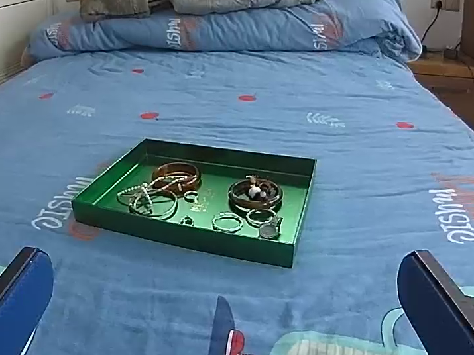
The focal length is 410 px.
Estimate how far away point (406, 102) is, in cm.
100.2
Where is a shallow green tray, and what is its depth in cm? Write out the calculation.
Position in the image: (110, 173)
Edges: (95, 179), (305, 214)
Apparent span = √((305 − 95)² + (214 − 179)²) = 213 px
True span ≈ 30.9 cm
Distance = focal length × true span ÷ apparent span = 410 × 30.9 ÷ 213 = 59.5 cm
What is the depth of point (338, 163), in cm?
68.2
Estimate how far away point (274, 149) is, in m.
0.745
